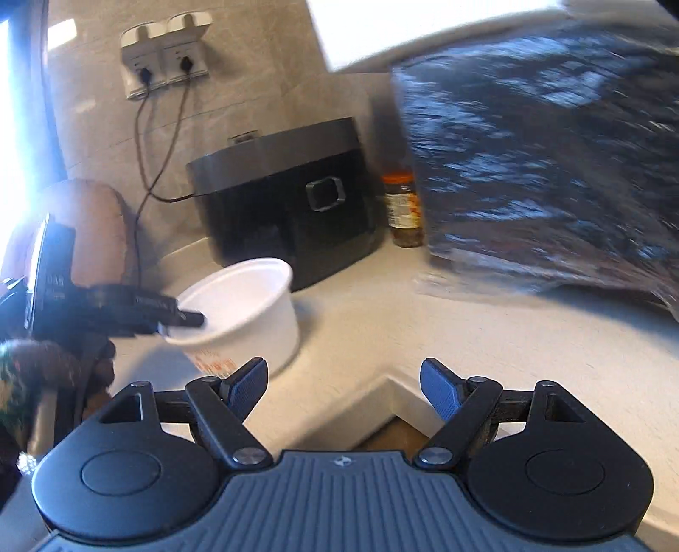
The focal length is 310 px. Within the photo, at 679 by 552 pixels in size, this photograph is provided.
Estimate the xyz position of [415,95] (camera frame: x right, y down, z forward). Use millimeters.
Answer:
(73, -194, 275)

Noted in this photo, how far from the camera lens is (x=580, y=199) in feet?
0.626

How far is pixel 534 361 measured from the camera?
0.224 m

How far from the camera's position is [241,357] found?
26.3cm

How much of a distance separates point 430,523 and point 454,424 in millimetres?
32

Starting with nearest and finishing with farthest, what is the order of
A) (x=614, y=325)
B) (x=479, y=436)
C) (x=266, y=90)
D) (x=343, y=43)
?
(x=479, y=436) < (x=614, y=325) < (x=343, y=43) < (x=266, y=90)

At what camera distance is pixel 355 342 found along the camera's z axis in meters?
0.314

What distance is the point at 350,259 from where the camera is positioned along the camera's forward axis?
474mm

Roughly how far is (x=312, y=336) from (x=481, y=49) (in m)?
0.326

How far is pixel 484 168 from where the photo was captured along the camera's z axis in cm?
25.9

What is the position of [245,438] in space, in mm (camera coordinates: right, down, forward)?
(-21, 33, 61)

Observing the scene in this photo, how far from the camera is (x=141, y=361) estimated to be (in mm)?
373

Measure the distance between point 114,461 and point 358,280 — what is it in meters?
0.395

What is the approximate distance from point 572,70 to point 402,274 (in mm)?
322

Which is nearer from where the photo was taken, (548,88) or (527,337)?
(548,88)

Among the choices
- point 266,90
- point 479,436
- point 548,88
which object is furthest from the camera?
point 266,90

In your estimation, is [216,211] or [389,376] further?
[216,211]

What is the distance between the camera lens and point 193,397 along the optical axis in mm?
78

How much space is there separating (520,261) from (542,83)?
0.169m

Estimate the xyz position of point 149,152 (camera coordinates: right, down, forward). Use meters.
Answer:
(-0.431, -0.296, 0.562)

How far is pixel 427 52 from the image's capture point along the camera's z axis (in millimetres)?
227

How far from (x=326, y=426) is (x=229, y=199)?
1.036ft

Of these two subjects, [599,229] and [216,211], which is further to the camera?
[216,211]
